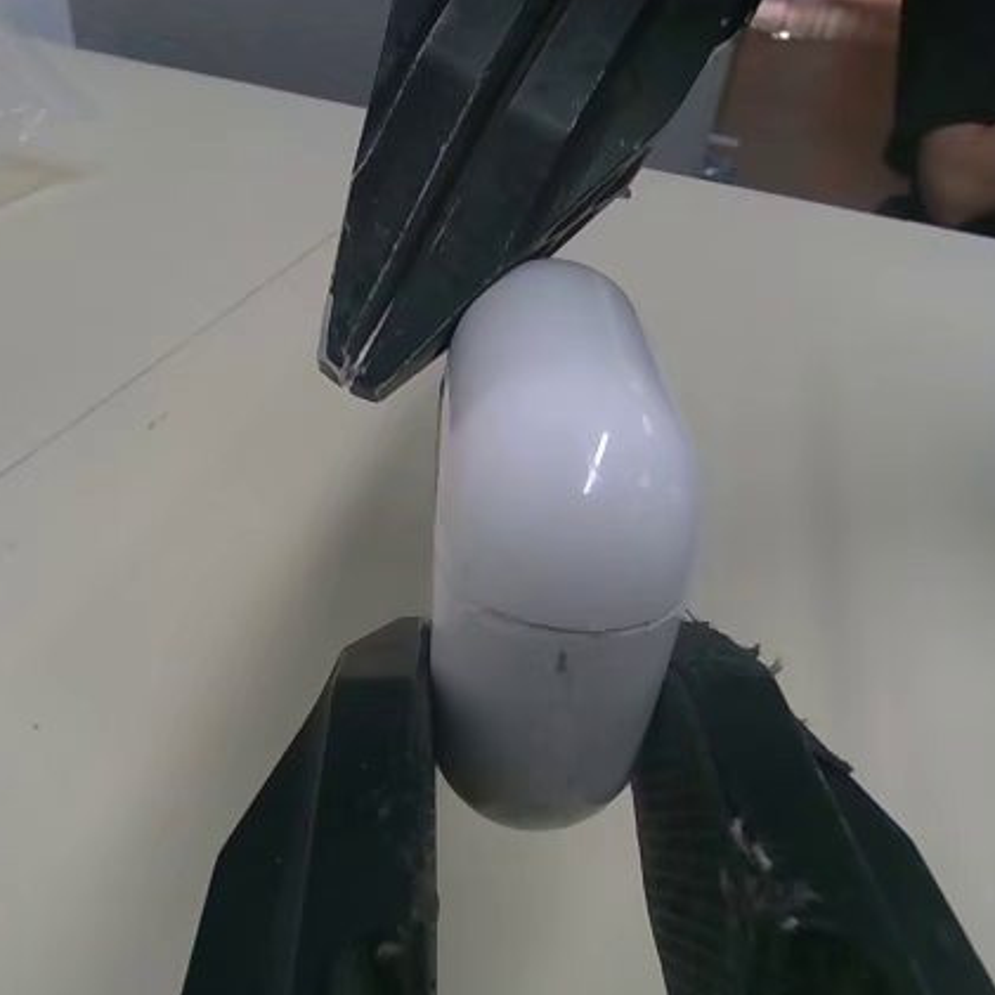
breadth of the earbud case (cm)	2.0
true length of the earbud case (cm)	4.9
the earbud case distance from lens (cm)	6.6
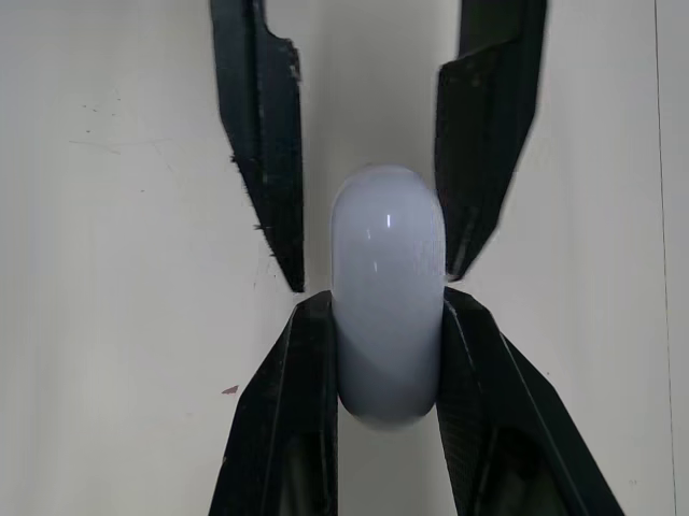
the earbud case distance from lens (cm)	7.2
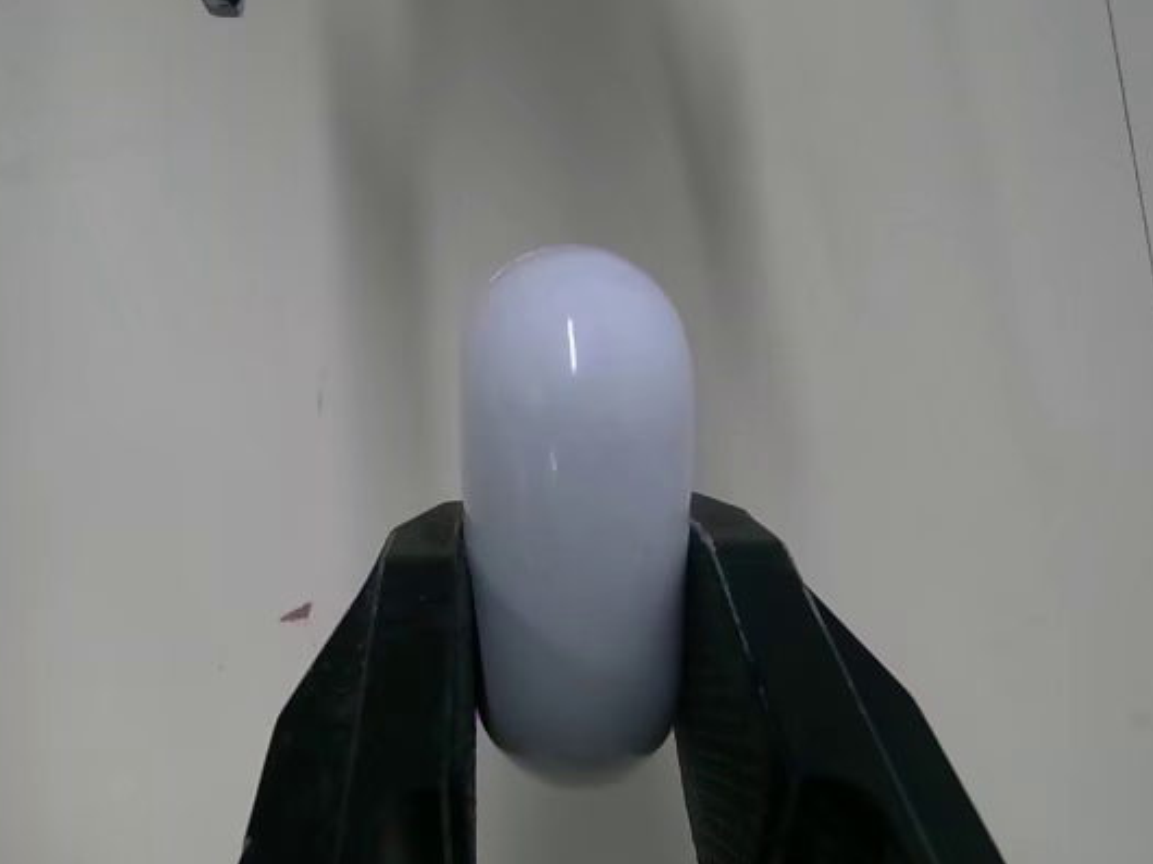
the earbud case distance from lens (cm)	7.1
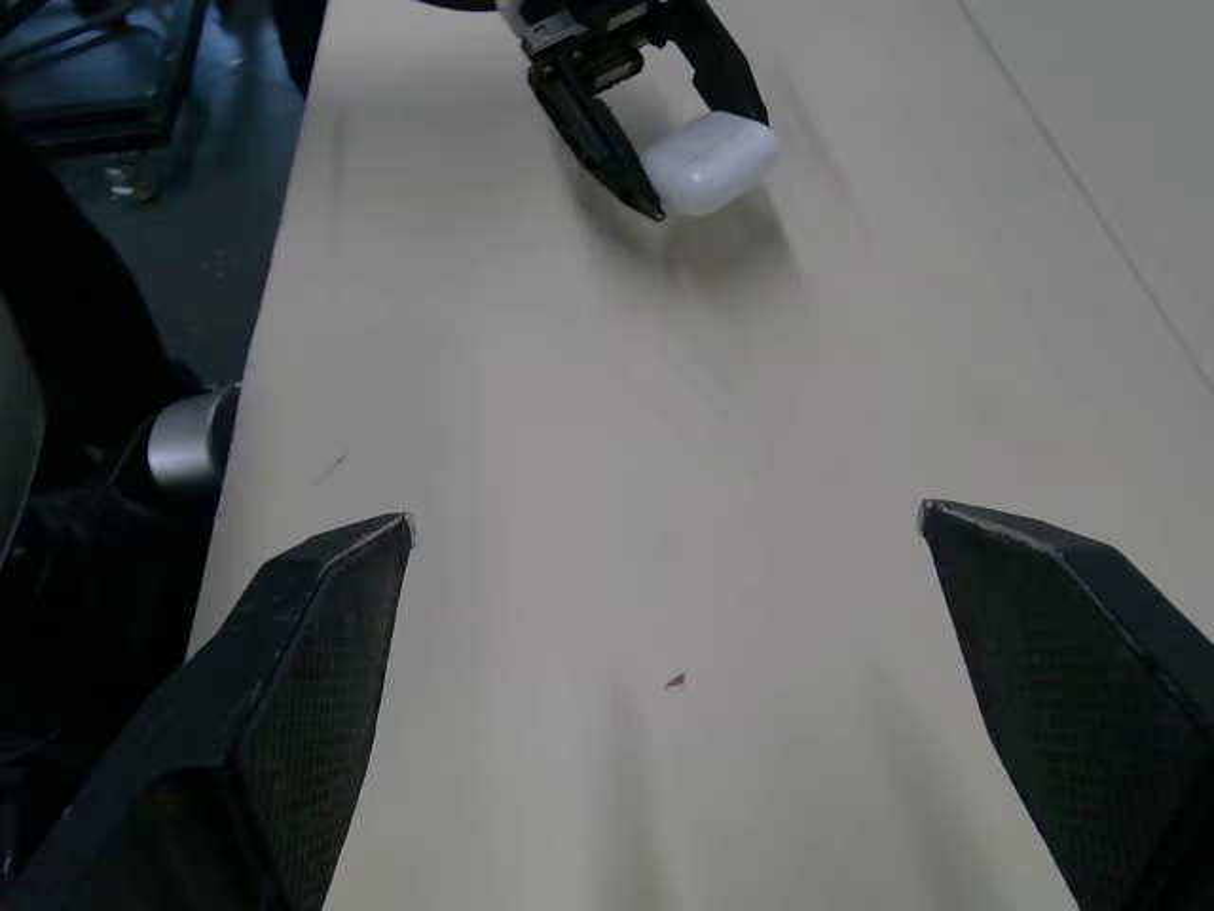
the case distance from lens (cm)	28.0
